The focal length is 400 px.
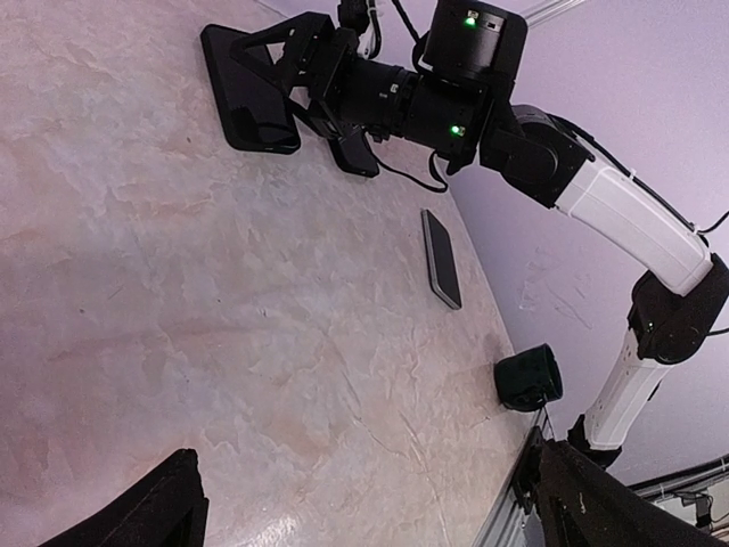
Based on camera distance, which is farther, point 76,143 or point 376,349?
point 376,349

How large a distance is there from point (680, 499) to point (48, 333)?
1.022 metres

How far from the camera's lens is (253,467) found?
211 mm

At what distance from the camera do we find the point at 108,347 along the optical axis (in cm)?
17.1

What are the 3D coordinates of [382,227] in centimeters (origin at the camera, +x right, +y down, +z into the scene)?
(1.9, -5.4, 46.0)

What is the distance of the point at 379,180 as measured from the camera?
50.7 centimetres

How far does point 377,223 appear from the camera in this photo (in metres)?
0.456

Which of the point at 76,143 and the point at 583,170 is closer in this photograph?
the point at 76,143

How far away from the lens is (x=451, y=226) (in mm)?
677

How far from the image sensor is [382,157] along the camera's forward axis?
0.541 meters

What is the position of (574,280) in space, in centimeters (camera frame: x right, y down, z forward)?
(40.3, 1.2, 70.6)

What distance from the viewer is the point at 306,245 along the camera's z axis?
1.098ft

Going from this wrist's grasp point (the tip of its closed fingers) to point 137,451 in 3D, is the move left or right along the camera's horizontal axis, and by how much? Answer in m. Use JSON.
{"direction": "left", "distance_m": 0.113}

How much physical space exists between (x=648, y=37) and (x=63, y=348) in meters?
0.972

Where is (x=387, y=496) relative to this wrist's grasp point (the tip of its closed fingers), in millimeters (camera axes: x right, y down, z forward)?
(17, 129, 198)

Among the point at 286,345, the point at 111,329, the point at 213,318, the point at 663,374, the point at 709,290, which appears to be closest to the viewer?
the point at 111,329

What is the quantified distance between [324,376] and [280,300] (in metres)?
0.065

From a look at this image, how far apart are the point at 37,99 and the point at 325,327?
265 millimetres

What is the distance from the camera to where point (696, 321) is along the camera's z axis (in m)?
0.317

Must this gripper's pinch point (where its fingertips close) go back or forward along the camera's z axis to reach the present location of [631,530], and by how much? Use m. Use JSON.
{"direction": "back", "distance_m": 0.042}

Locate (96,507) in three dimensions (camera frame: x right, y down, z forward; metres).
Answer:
(-0.122, 0.105, 0.132)

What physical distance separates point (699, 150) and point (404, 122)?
2.170 ft

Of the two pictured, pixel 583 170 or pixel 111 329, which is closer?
pixel 111 329

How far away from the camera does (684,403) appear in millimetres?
596

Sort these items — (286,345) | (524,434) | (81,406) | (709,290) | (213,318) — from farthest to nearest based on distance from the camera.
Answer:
(524,434)
(709,290)
(286,345)
(213,318)
(81,406)

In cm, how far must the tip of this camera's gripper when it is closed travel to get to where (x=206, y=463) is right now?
13.8

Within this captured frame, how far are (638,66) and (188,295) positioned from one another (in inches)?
33.63
